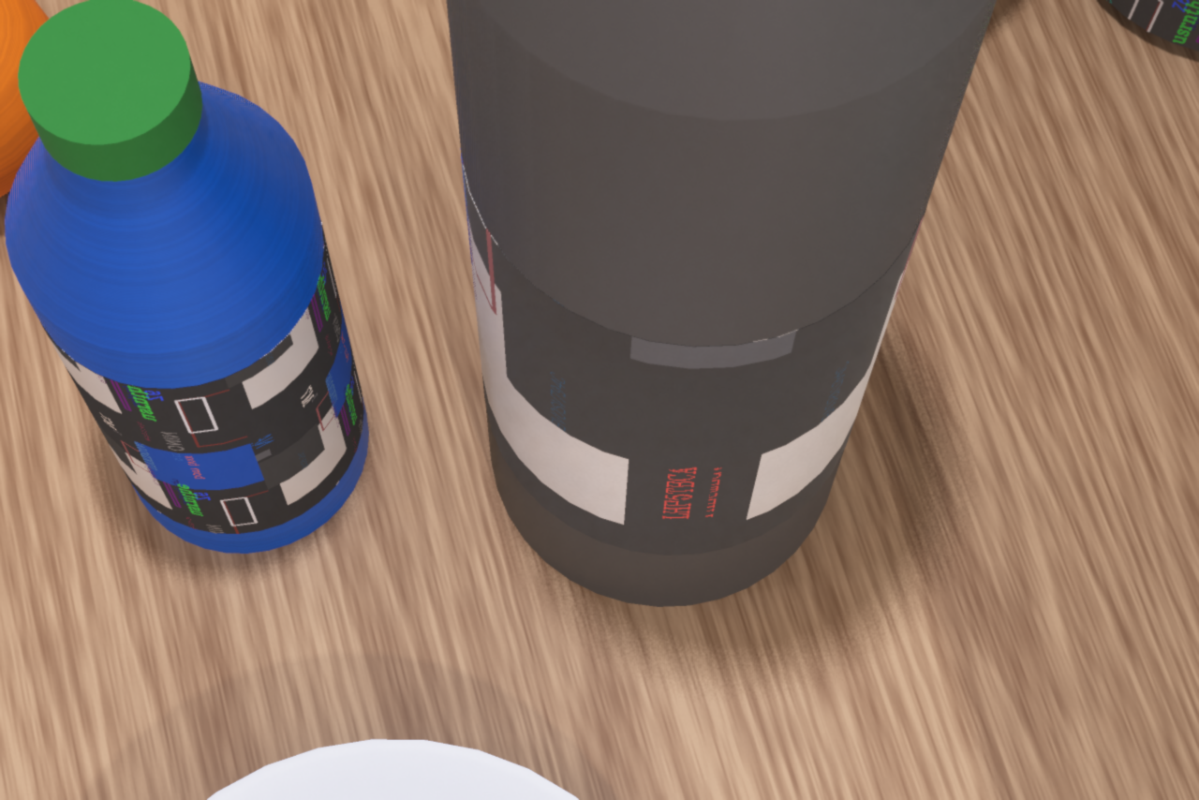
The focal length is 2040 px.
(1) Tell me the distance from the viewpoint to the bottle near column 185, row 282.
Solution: That's 15.2 inches.
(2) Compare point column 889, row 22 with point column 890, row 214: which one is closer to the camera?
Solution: I'd say point column 889, row 22.
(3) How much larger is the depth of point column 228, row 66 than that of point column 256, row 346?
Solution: Roughly 6.0 inches.
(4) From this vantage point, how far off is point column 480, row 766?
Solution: Depth: 18.5 inches.
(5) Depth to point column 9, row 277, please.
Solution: Looks like 21.1 inches.
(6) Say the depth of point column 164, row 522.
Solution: Maybe 19.8 inches.
